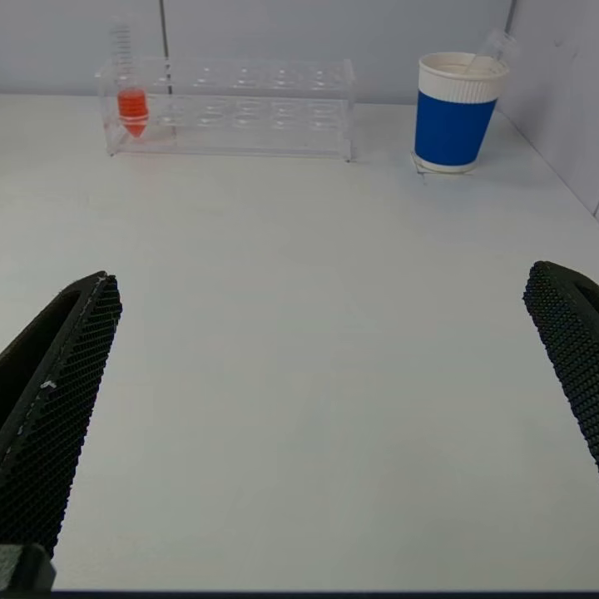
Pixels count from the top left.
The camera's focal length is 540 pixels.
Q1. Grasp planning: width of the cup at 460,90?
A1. 6.3 cm wide.

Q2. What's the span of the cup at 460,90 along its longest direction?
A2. It comes to about 10.9 cm.

